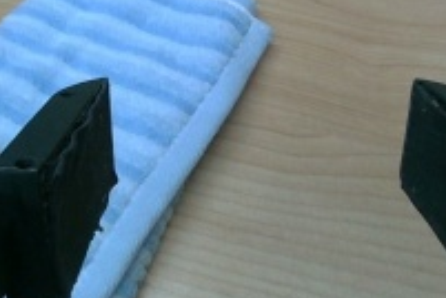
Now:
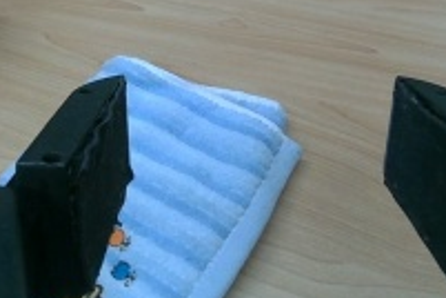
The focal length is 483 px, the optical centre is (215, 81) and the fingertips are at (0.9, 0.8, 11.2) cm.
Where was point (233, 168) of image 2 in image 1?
[198, 49]
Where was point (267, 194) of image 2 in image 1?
[236, 72]
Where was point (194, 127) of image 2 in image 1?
[155, 16]
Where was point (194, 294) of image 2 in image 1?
[158, 169]
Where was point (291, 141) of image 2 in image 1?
[261, 22]
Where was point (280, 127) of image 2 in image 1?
[248, 10]
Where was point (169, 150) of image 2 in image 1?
[129, 39]
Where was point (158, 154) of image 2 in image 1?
[117, 43]
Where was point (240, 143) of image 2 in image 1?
[205, 25]
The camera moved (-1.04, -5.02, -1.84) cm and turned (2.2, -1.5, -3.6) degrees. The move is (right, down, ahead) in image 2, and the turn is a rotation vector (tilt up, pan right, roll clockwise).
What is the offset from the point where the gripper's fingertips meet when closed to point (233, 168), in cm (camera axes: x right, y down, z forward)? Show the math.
In image 1: (198, 49)
Lens distortion: small
Without the rotation = (198, 49) rotated by (-2.2, 1.5, 3.6) degrees = (212, 67)
Disparity in y = 67 - 168 = -101 px
Pixels from centre = 67 - 81 = -14 px
Depth = (focal length * move down - pixels from centre * move ahead) / disparity = (483 * (-5.02) - (-14) * (-1.84)) / (-101) = (-2424.66 - 25.76) / (-101) = -2450.42 / (-101) = 24.3 cm
Right of the camera = (x - centre x) * depth / focal length = (233 - 215) * 24.3 / 483 = 0.9 cm
Down from the camera = (y - centre y) * depth / focal length = (168 - 81) * 24.3 / 483 = 4.4 cm
From the fingertips = (right, down, depth) - fingertips = (0.9, 4.4, 24.3) - (0.9, 0.8, 11.2) = (0.0, 3.6, 13.1) cm
Between the fingers? no
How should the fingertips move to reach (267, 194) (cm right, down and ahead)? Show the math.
In image 1: (236, 72)
Lens distortion: small
Without the rotation = (236, 72) rotated by (-2.2, 1.5, 3.6) degrees = (249, 92)
Disparity in y = 92 - 194 = -102 px
Pixels from centre = 92 - 81 = 11 px
Depth = (focal length * move down - pixels from centre * move ahead) / disparity = (483 * (-5.02) - 11 * (-1.84)) / (-102) = (-2424.66 - (-20.24)) / (-102) = -2404.42 / (-102) = 23.6 cm
Right of the camera = (x - centre x) * depth / focal length = (267 - 215) * 23.6 / 483 = 2.5 cm
Down from the camera = (y - centre y) * depth / focal length = (194 - 81) * 23.6 / 483 = 5.5 cm
From the fingertips = (right, down, depth) - fingertips = (2.5, 5.5, 23.6) - (0.9, 0.8, 11.2) = (1.6, 4.7, 12.4) cm
Between the fingers? no
